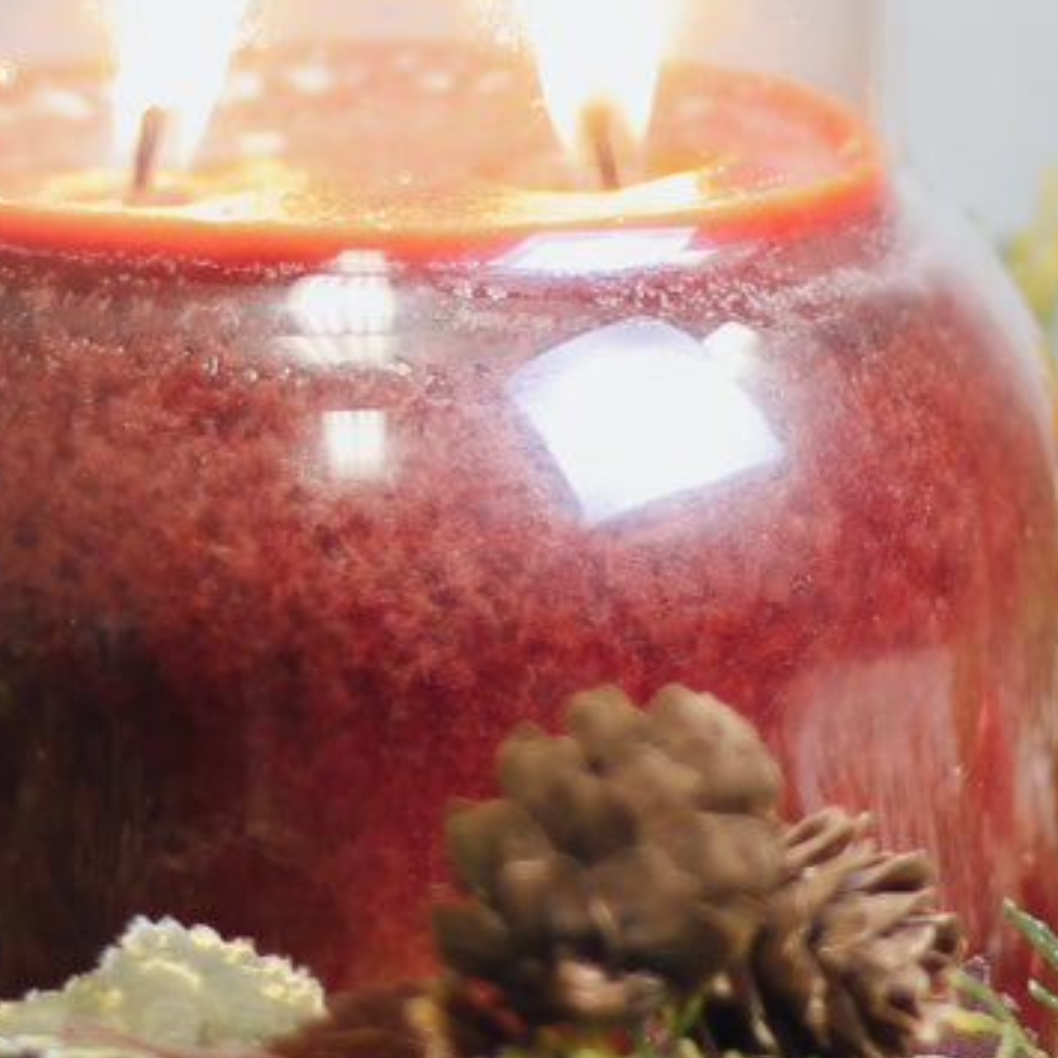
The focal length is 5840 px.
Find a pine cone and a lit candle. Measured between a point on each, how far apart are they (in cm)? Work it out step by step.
Pine cone: at (615, 859), depth ≈ 43.4 cm
Lit candle: at (323, 412), depth ≈ 46.8 cm
Gap in the image plane ≈ 4.2 cm
Depth gap = 46.8 − 43.4 = 3.4 cm
Straight-line distance = √(gap in the image plane² + depth gap²) = √(4.2² + 3.4²) = 5.4 cm
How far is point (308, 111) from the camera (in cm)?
53.1
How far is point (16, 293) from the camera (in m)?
0.48
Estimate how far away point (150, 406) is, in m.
0.47
